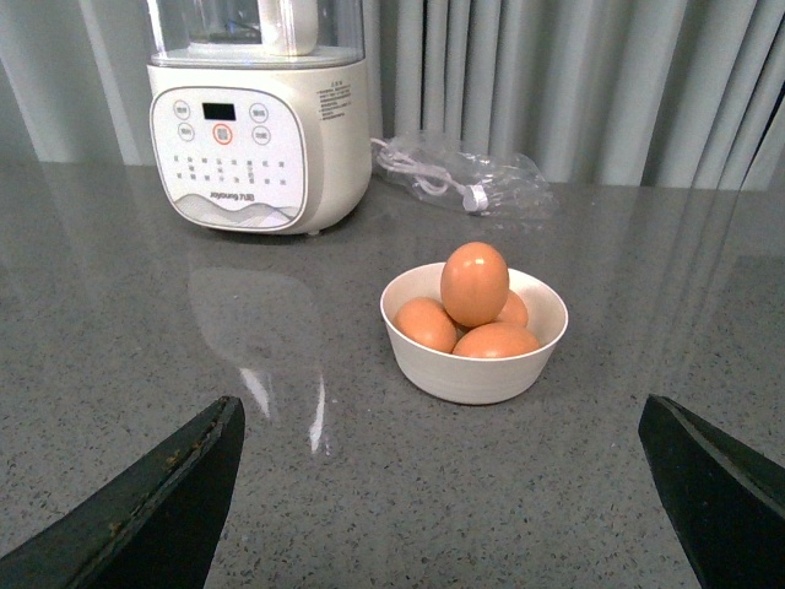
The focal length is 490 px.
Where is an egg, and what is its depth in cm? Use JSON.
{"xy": [475, 275], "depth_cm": 29.2}
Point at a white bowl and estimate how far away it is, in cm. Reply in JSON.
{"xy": [470, 381], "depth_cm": 28.1}
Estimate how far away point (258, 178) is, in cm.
45.1
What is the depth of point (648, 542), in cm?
22.5
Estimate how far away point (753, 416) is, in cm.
29.7
